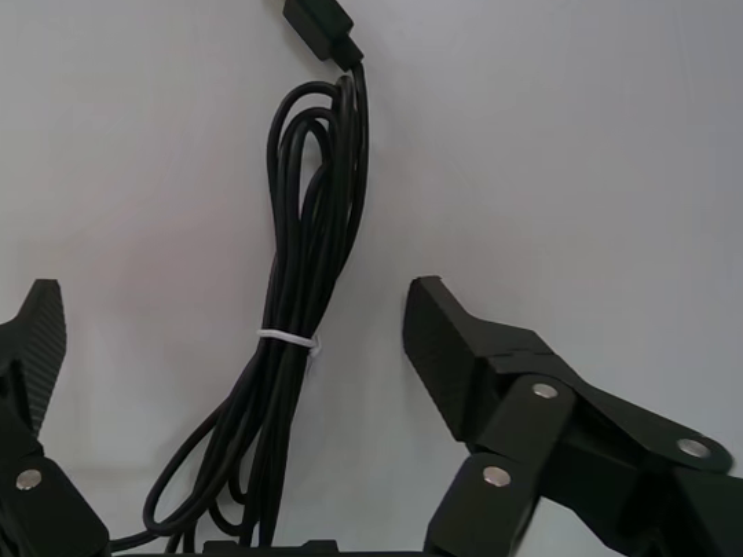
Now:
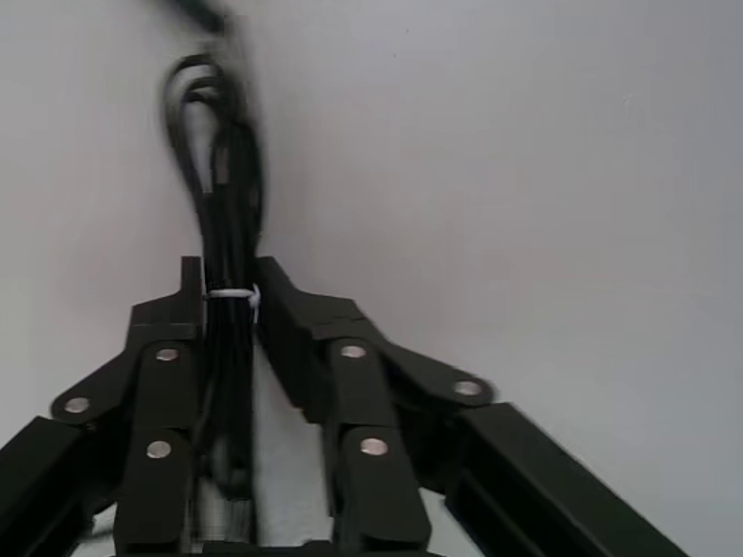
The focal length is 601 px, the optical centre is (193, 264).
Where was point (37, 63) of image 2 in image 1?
[33, 53]
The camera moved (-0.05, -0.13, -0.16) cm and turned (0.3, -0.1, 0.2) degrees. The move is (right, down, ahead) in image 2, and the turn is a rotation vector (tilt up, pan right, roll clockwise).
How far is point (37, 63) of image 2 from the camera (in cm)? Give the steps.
Match in image 1: (33, 53)
Lens distortion: small
Corrected for the turn = (33, 53) rotated by (-0.3, 0.1, -0.2) degrees = (34, 57)
Disparity in y = 57 - 63 = -6 px, too small to triangulate
Depth: about 18.4 cm
